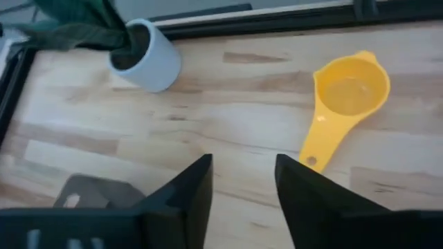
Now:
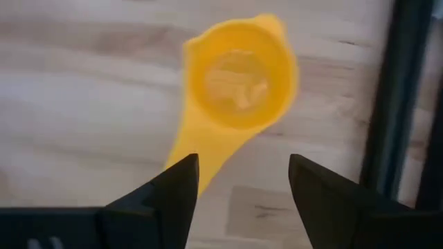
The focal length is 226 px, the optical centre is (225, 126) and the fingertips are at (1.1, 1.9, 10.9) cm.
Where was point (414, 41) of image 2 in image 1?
out of view
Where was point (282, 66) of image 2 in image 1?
[379, 77]
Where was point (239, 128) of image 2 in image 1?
[350, 115]
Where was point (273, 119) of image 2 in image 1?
[374, 108]
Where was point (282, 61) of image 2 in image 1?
[378, 75]
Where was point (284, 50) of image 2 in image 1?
[378, 68]
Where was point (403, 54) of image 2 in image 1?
out of view
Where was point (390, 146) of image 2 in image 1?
out of view
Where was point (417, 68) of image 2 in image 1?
out of view
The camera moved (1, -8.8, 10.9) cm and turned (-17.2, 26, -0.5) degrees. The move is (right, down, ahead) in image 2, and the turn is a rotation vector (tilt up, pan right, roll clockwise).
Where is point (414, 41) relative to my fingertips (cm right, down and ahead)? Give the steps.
In image 1: out of view, so can't triangulate
Estimated depth ~ 17.1 cm
Right of the camera ~ 14.6 cm
Down from the camera ~ -6.5 cm
From the fingertips = (right, down, depth) - fingertips = (14.6, -6.5, 17.1) - (1.1, 1.9, 10.9) = (13.5, -8.4, 6.2) cm
Between the fingers? no
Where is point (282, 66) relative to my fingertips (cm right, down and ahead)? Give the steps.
In image 1: (379, 77)
Lens distortion: small
Corrected for the turn = (379, 77) rotated by (17.2, -26, 0.5) degrees = (266, 15)
Disparity in y = 15 - 66 = -51 px
Pixels from centre = 15 - 126 = -111 px
Depth = (focal length * move down - pixels from centre * move ahead) / disparity = (226 * (-8.8) - (-111) * 10.9) / (-51) = (-1988.8 - (-1209.9)) / (-51) = -778.9 / (-51) = 15.3 cm
Right of the camera = (x - centre x) * depth / focal length = (282 - 225) * 15.3 / 226 = 3.9 cm
Down from the camera = (y - centre y) * depth / focal length = (66 - 126) * 15.3 / 226 = -4.1 cm
From the fingertips = (right, down, depth) - fingertips = (3.9, -4.1, 15.3) - (1.1, 1.9, 10.9) = (2.8, -6.0, 4.4) cm
Between the fingers? no
